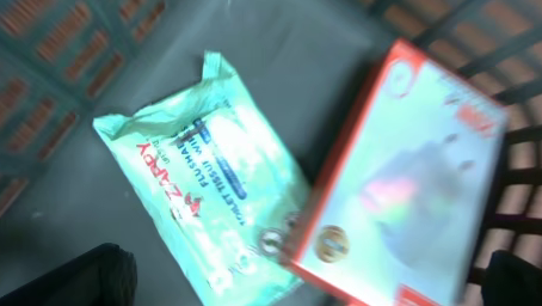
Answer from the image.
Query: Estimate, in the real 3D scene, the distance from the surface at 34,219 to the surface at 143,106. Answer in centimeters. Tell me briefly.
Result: Estimated: 7.6 centimetres.
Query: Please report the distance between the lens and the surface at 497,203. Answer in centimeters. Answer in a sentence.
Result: I'd say 23.2 centimetres.
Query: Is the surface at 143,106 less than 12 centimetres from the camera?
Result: no
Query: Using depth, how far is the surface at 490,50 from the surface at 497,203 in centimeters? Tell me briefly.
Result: Estimated: 9.5 centimetres.
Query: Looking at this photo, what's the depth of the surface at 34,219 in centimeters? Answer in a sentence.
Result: The depth is 20.2 centimetres.
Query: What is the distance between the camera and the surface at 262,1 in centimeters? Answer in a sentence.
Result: I'd estimate 23.8 centimetres.
